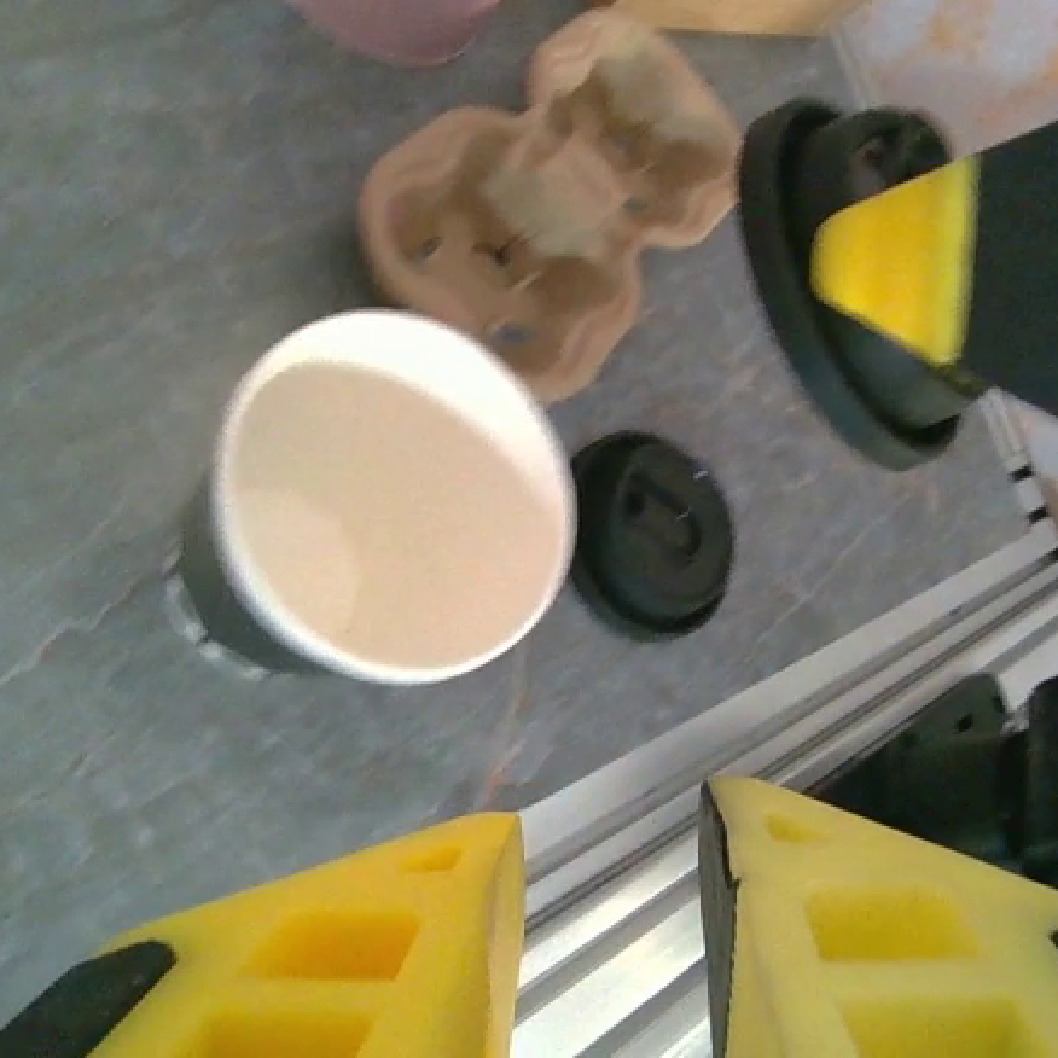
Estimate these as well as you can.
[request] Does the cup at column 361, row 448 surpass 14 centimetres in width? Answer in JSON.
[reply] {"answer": false}
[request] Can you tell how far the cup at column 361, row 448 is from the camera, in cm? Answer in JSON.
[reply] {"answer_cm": 26.1}
